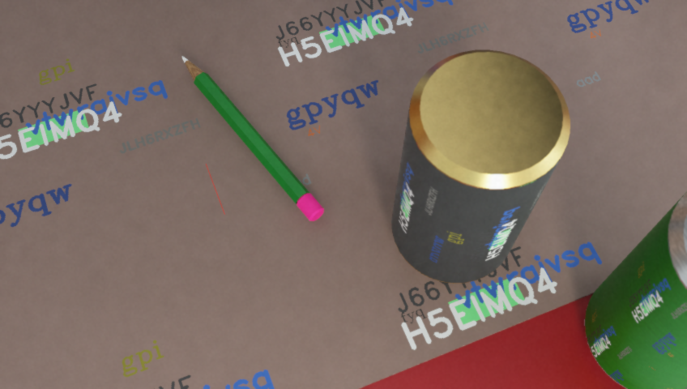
whether the can located at column 475, row 162 is farther from the viewer than pixel column 646, row 53 nope
What's the front-to-back distance from pixel column 486, row 100 to the pencil located at column 255, row 143, relative to the camera? A rough figure will do. Reply in plain English. Taking pixel column 486, row 100 as the reference, the pencil located at column 255, row 143 is farther away by 12 cm.
Quick one: pixel column 75, row 115 nearer the lens than pixel column 494, row 124? nope
Say the depth of pixel column 473, row 40. A rough figure will do. Reply in plain English. From where the picture was taken, pixel column 473, row 40 is about 49 cm away.
If I drew a straight line from the pencil located at column 255, row 143 to the can located at column 475, row 162, how long would it be? A rough figure will do. Reply in plain English. The pencil located at column 255, row 143 and the can located at column 475, row 162 sit about 17 cm from each other.
Of the two, pixel column 607, row 216 and pixel column 428, row 131, which is closest to the camera? Reply in plain English. Of pixel column 607, row 216 and pixel column 428, row 131, nearest the camera position is pixel column 428, row 131.
How distant is pixel column 494, row 124 from pixel column 428, row 131? A rough figure will do. Reply in plain English. Pixel column 428, row 131 and pixel column 494, row 124 are 3 cm apart.
Distance from pixel column 607, row 216 to pixel column 486, row 100? A rough figure will do. Reply in plain English. Pixel column 486, row 100 and pixel column 607, row 216 sit about 15 cm from each other.
